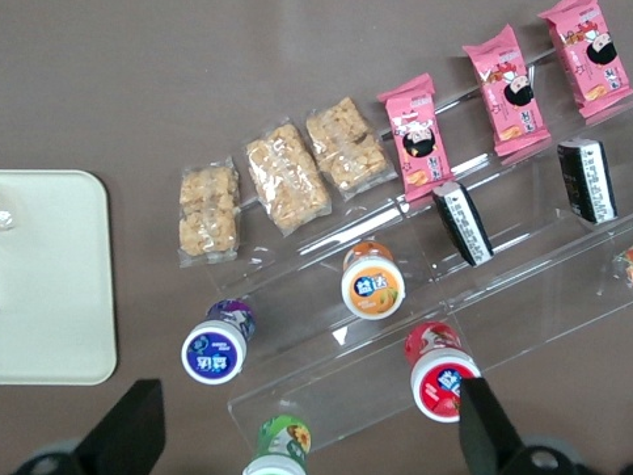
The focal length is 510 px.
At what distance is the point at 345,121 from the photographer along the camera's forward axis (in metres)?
0.55

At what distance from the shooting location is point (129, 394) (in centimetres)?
13.2

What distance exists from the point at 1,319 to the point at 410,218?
0.52m

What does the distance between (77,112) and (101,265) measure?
184 mm

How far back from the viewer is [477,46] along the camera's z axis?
509mm

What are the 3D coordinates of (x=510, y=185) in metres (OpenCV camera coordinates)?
(0.229, -0.061, 0.581)

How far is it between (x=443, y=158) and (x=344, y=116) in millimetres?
119

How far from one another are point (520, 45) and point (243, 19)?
319 millimetres

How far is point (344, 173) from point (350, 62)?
13.6cm

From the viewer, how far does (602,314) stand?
0.60m

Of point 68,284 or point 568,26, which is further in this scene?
point 68,284

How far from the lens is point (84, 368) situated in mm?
656

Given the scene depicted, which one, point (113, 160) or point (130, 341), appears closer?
point (113, 160)

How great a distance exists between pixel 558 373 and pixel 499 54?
39.7 cm

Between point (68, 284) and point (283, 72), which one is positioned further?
point (68, 284)

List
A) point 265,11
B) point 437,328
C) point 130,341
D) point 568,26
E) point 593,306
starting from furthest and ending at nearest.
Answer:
point 130,341 > point 593,306 > point 265,11 > point 568,26 > point 437,328

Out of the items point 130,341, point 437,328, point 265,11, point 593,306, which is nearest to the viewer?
point 437,328

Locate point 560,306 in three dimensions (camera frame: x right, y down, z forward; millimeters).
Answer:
(299, 85, 606)

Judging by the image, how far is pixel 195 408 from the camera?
66.1 cm

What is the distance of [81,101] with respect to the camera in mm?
597

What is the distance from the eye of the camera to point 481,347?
62.1cm

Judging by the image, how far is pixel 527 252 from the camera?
1.953 ft

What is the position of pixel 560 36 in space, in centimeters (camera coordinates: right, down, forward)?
(24.9, -20.5, 48.8)
